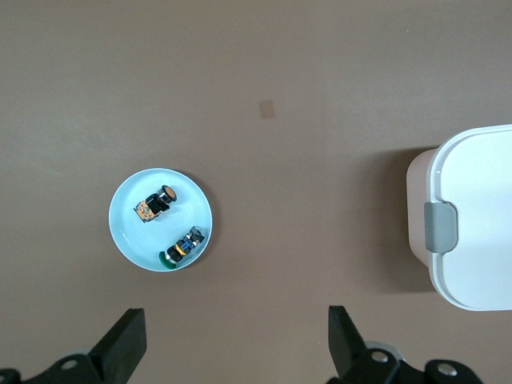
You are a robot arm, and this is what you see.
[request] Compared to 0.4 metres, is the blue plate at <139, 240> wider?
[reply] No
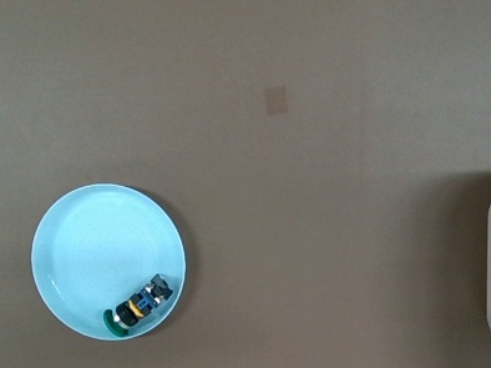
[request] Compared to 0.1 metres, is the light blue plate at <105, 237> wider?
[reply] Yes
